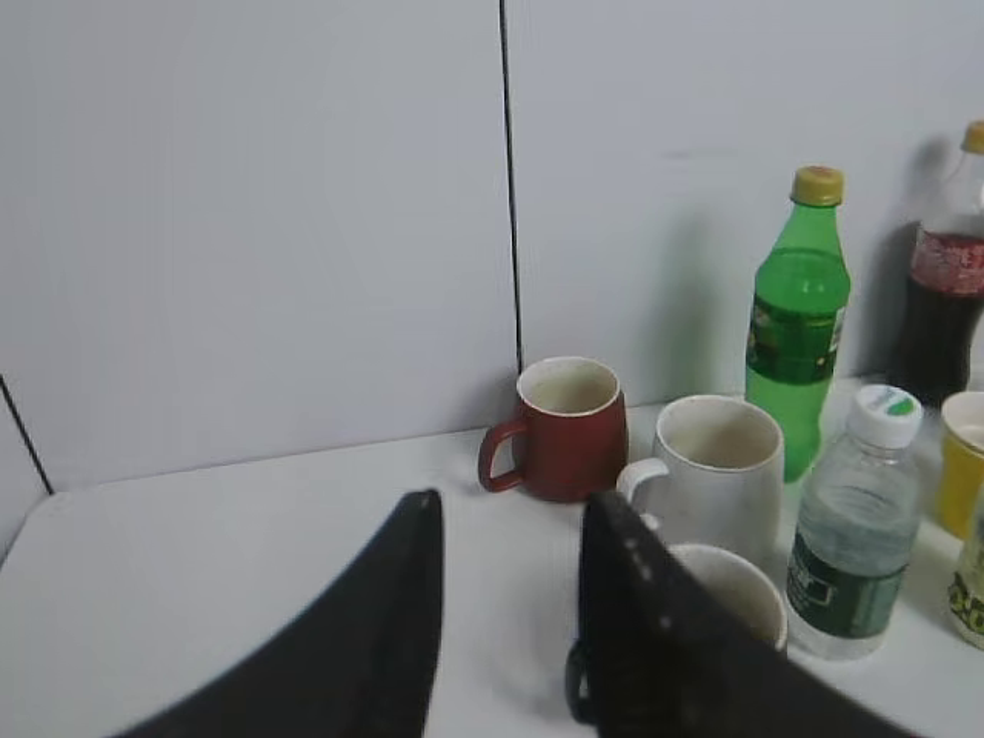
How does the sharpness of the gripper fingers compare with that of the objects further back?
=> The gripper fingers are blurry, while the objects further back are in clearer focus.
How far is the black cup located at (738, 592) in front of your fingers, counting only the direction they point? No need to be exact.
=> 24 cm
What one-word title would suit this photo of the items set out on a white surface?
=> Drinkware
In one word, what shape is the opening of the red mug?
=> Round
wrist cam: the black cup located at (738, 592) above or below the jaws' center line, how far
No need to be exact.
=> down by 20 cm
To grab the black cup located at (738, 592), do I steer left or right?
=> right
